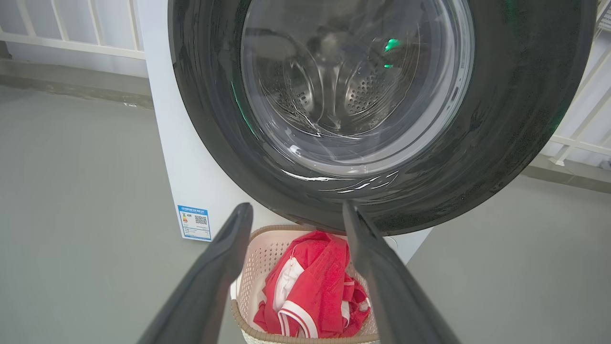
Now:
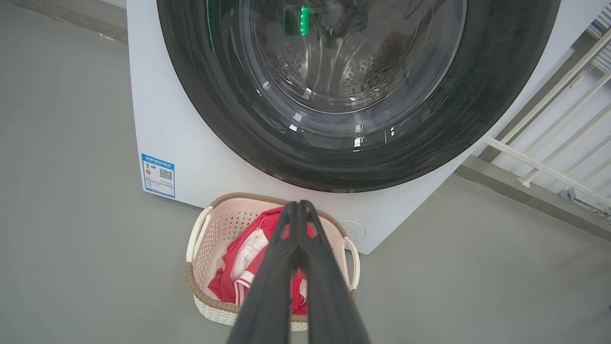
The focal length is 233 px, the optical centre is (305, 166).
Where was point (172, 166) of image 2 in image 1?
[205, 212]
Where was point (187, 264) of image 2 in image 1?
[233, 301]
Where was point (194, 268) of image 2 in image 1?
[239, 304]
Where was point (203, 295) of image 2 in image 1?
[251, 329]
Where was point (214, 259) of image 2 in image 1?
[255, 293]
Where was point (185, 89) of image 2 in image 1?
[207, 144]
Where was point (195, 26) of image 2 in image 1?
[208, 91]
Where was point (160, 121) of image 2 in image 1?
[189, 174]
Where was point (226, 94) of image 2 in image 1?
[242, 142]
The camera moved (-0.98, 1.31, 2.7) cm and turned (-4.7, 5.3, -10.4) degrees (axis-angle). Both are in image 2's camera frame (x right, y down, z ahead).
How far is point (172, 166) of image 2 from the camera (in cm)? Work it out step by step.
In image 1: (205, 212)
Lens distortion: small
With the camera's turn undone = (205, 212) rotated by (4.7, -5.3, 10.4) degrees = (174, 173)
Disparity in y = 173 − 166 = 7 px, too small to triangulate
Depth ≈ 45.7 cm
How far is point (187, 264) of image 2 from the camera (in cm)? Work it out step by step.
In image 1: (233, 301)
Lens distortion: small
With the camera's turn undone = (233, 301) rotated by (4.7, -5.3, 10.4) degrees = (190, 264)
Disparity in x = 190 − 187 = 3 px, too small to triangulate
Depth ≈ 32.8 cm
